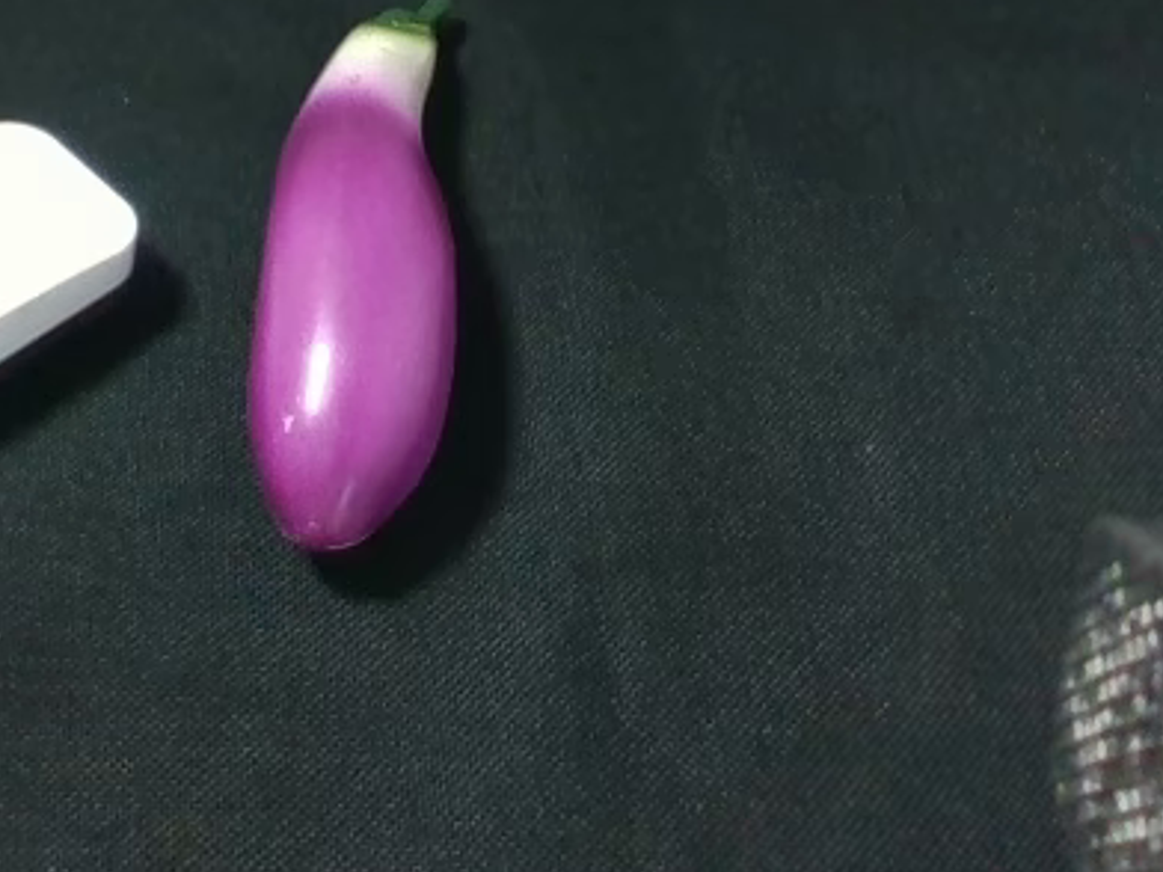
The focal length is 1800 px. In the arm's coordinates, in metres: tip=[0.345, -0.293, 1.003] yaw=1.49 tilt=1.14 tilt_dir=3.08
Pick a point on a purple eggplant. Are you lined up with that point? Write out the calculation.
Purple eggplant: pixel (354, 348)
Where the gripper would land if lowered straight down: below the image
Offset right in the image: about 0.006 m
Offset up in the image: about 0.207 m
Image right, in the arm's axes = (cos(yaw), sin(yaw)) = (cos(1.49), sin(1.49)) = (0.081, 0.997)
Image up, in the arm's axes = (-sin(yaw), cos(yaw)) = (-0.997, 0.081)
Move = offset right * image right + offset up * image up = 0.006 * (0.081, 0.997) + 0.207 * (-0.997, 0.081) = (-0.206, 0.023) m
Target = tip + move = (0.345, -0.293) + (-0.206, 0.023) = (0.139, -0.270) m
Length of the move = sqrt((-0.206)^2 + 0.023^2) = 0.207 m
Lined up (within 0.02 m)? 0.207 >= 0.02, so no
